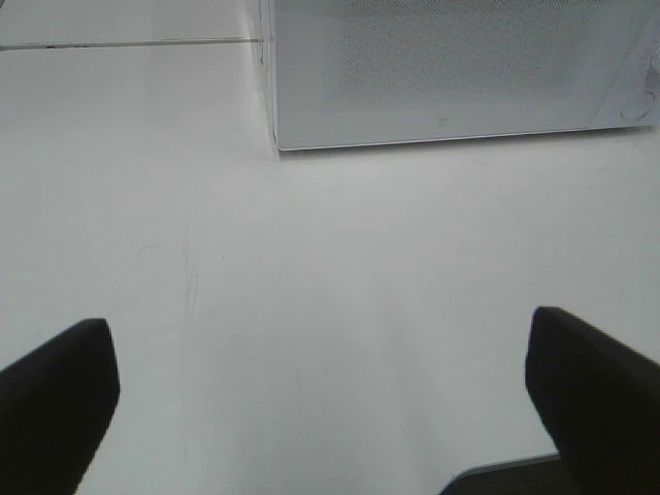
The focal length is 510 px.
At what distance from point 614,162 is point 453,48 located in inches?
9.07

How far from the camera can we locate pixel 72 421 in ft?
0.333

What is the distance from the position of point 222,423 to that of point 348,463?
8.9cm

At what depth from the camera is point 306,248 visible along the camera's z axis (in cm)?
45.5

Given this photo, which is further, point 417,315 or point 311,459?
point 417,315

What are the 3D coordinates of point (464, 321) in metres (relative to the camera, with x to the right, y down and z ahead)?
(0.110, 0.078, 0.411)

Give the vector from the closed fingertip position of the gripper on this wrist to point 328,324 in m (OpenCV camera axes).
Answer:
(0.000, 0.047, 0.283)

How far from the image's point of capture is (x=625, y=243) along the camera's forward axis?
1.551 ft

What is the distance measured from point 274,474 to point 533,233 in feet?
1.014

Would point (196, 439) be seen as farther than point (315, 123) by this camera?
No

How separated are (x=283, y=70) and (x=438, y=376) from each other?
0.935ft

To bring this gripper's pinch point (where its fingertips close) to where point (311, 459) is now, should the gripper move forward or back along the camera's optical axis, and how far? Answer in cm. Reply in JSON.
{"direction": "forward", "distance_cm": 21.5}

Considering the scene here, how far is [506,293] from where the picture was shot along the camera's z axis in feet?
1.410

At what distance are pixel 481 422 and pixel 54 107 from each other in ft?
1.766

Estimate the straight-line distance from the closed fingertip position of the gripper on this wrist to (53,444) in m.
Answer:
0.058

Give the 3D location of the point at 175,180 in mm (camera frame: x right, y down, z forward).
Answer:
(-150, -44, 504)

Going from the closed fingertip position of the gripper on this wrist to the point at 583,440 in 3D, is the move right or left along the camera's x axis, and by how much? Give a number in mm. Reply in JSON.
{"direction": "right", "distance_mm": 50}

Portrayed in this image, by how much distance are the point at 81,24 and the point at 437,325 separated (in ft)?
2.040

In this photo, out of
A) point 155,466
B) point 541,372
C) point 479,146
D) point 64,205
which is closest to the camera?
point 541,372

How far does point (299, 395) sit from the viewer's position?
0.364 m

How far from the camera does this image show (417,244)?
0.461 meters

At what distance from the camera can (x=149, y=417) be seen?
13.80 inches

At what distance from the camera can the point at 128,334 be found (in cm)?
39.1

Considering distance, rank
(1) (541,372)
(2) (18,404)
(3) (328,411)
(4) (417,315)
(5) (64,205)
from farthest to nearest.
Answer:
(5) (64,205) → (4) (417,315) → (3) (328,411) → (1) (541,372) → (2) (18,404)

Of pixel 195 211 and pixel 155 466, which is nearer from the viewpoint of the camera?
pixel 155 466

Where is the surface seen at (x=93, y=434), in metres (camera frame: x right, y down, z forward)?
(-0.050, 0.045, 0.109)

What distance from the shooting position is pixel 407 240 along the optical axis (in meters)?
0.464
